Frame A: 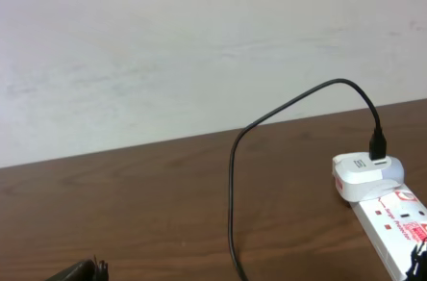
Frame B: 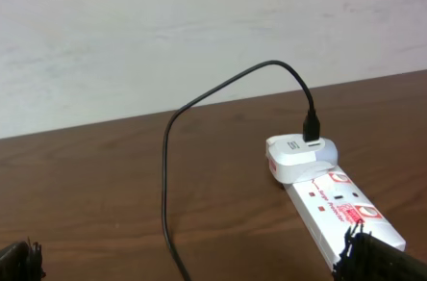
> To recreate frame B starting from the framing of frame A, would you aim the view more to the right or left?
Right.
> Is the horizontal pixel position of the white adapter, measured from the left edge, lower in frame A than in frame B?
No.
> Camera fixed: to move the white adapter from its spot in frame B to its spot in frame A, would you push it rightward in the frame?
Yes.
